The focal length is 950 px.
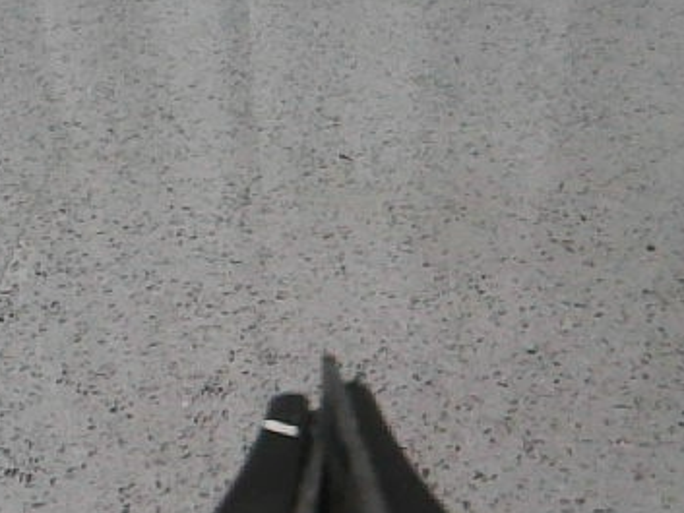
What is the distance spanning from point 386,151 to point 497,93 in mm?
69

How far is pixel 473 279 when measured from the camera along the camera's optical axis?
342 mm

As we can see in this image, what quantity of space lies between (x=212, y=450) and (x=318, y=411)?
0.182m

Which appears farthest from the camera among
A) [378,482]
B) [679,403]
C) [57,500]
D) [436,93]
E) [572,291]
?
[436,93]

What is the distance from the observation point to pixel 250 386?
0.304 meters

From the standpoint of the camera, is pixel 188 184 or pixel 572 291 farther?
pixel 188 184

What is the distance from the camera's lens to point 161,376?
30.8 cm

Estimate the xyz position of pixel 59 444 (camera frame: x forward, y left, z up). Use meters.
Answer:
(0.287, 0.085, -0.056)

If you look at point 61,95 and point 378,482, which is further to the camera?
point 61,95

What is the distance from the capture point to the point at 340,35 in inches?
18.95

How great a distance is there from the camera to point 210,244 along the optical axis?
1.169 feet

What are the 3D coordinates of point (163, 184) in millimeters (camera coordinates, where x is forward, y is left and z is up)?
(385, 73, 29)

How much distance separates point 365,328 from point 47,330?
4.25 inches

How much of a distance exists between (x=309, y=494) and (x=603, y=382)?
233mm

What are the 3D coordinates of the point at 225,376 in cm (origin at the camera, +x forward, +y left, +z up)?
(30.8, 3.7, -3.8)

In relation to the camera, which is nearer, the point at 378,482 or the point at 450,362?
the point at 378,482

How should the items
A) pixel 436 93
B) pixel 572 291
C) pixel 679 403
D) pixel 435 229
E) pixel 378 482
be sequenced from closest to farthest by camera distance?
pixel 378 482, pixel 679 403, pixel 572 291, pixel 435 229, pixel 436 93

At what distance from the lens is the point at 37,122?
42.0 centimetres

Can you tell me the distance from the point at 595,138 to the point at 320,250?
0.137m

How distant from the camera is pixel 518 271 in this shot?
34.5 centimetres

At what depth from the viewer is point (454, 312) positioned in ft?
1.082

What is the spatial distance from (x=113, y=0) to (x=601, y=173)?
281mm

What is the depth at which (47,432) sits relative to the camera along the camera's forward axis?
11.45 inches
